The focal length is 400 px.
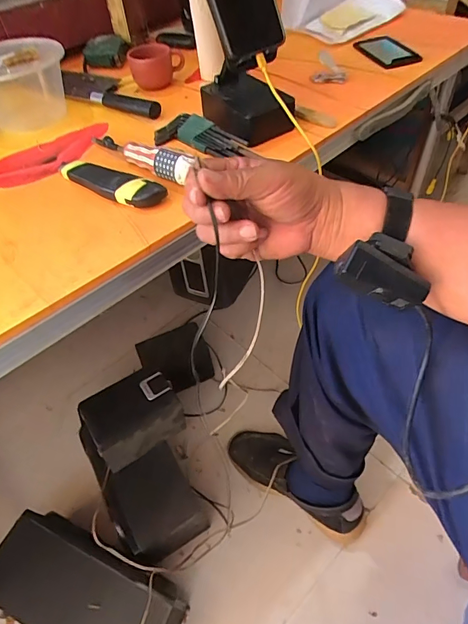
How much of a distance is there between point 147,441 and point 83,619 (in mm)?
241

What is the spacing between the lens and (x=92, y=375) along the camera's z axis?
923mm

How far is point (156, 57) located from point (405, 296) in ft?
1.662

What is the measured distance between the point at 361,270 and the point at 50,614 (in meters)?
0.608

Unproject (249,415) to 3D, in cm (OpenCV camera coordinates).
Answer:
(3.2, 22.0, 85.7)

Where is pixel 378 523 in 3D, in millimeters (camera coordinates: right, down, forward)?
(250, 367, 695)

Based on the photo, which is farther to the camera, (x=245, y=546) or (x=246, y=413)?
(x=246, y=413)

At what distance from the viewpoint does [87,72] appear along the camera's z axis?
0.680m

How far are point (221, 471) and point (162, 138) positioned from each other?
594 mm

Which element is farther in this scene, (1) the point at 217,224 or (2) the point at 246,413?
(2) the point at 246,413

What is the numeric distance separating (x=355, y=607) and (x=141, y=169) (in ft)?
2.357

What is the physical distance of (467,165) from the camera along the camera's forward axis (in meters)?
1.249

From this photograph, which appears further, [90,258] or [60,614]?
[60,614]

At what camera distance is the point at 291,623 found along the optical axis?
0.610m

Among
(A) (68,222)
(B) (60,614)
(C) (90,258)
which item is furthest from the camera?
(B) (60,614)

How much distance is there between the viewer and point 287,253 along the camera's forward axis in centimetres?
36.0

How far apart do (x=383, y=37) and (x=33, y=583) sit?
1.001 meters

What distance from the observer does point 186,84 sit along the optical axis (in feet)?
2.065

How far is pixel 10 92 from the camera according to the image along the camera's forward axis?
0.573 meters

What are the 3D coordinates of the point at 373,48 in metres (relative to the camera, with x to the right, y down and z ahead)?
(0.231, -0.438, 0.667)

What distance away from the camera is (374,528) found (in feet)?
2.271

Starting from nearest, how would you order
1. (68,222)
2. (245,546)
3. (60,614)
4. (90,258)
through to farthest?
(90,258)
(68,222)
(60,614)
(245,546)

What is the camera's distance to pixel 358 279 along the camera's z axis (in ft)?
0.993
